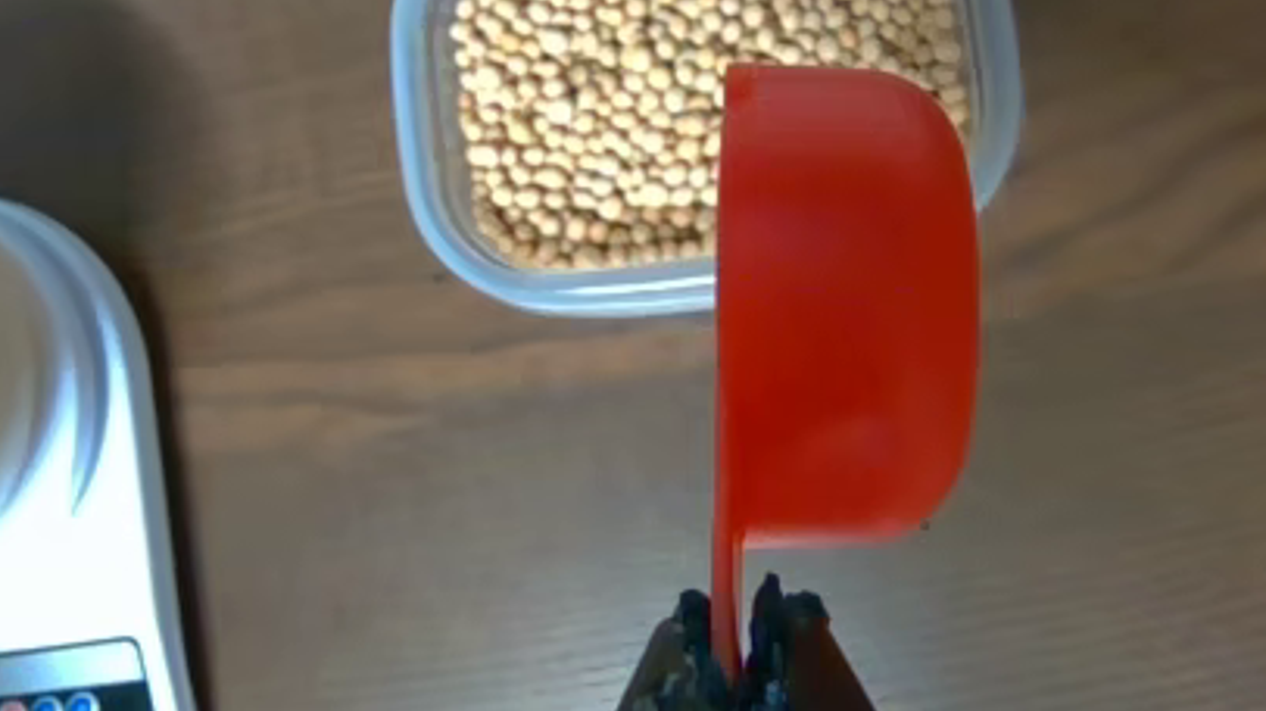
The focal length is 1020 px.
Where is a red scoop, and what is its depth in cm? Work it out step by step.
Pixel: (849, 207)
Opposite edges: (719, 367), (975, 371)
Size in the image = √((975 − 719)² + (371 − 367)²) = 256 px
Physical size ≈ 2.5 cm
Distance = focal length × physical size ÷ size in the image = 1020 × 2.5 ÷ 256 = 10.0 cm
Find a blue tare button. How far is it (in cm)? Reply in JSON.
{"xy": [85, 709], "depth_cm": 33.7}
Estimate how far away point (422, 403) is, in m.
0.340
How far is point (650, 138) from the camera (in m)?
0.274
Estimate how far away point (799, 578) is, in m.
0.315
